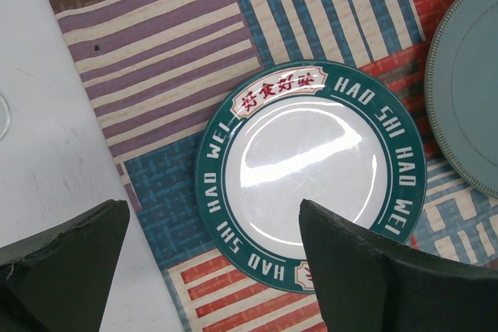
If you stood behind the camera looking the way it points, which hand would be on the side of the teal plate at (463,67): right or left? right
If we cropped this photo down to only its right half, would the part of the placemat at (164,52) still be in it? no
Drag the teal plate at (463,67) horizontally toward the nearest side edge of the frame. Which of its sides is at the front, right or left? right
